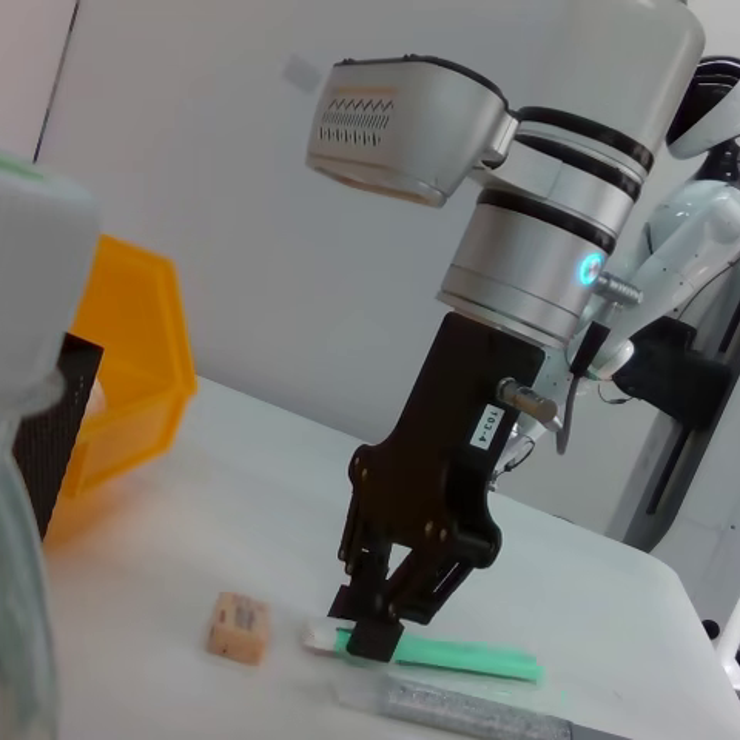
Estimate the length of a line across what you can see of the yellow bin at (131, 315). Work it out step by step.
True span ≈ 11.9 cm
Opposite edges: (126, 470), (140, 248)
Apparent span = √((140 − 126)² + (470 − 248)²) = 222 px
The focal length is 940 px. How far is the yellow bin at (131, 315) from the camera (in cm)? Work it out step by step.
Distance = focal length × true span / apparent span = 940 × 11.9 / 222 = 50.4 cm
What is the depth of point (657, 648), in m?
0.541
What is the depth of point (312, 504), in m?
0.574
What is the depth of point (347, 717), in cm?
36.3
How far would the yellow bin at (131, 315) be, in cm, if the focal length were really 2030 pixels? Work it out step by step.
Distance = focal length × true span / apparent span = 2030 × 11.9 / 222 = 108.8 cm
